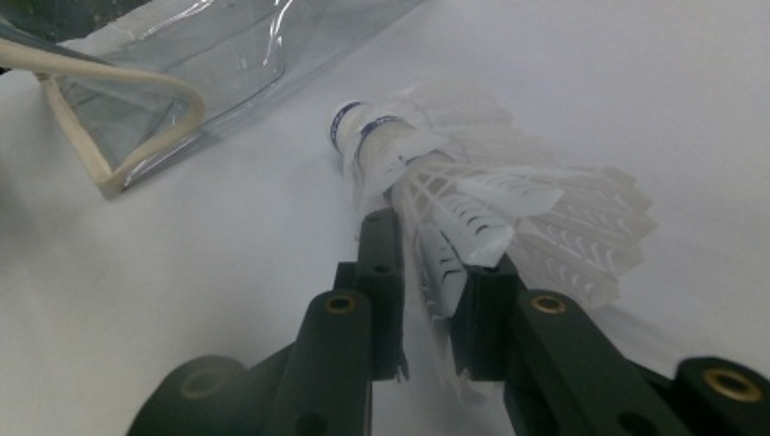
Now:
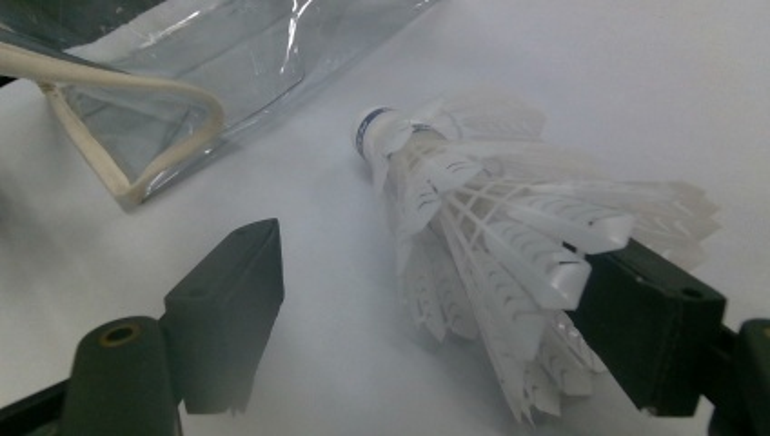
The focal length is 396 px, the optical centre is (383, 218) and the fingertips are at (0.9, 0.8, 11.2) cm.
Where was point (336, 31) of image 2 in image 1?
[318, 29]
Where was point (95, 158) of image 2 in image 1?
[81, 146]
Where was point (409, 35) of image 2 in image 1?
[394, 33]
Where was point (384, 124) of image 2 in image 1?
[356, 117]
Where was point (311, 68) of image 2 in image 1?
[293, 64]
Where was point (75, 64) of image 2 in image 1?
[66, 57]
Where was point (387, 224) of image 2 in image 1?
[353, 208]
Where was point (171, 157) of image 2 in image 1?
[153, 146]
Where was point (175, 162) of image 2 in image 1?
[156, 152]
